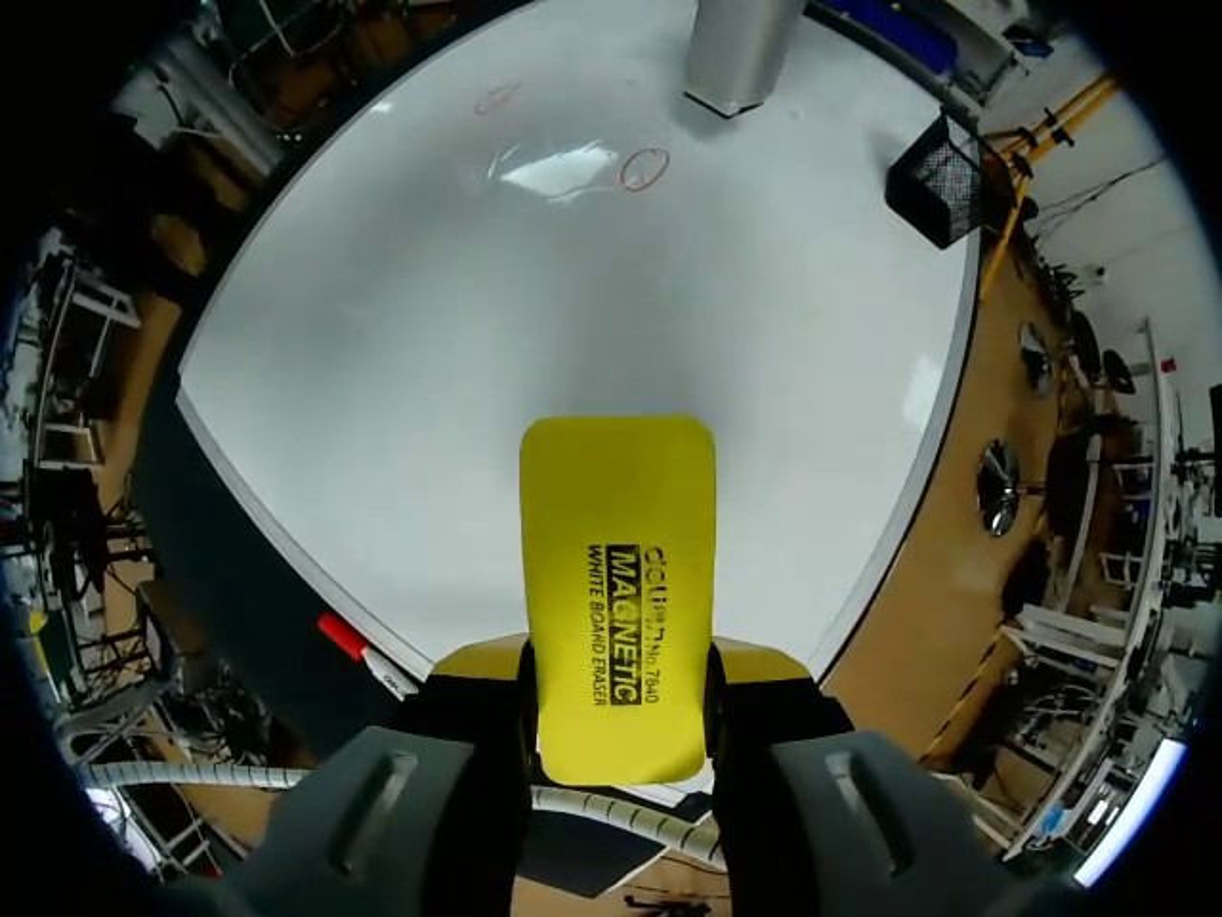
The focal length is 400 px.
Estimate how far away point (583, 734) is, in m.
0.086
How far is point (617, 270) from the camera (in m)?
0.215
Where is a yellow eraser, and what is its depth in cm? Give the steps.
Position in the image: (617, 488)
Edges: (527, 600), (711, 600)
Size in pixels = 711 - 527 = 184 px
True size ≈ 4.3 cm
Depth = focal length × true size / size in pixels = 400 × 4.3 / 184 = 9.3 cm
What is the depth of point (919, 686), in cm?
22.1
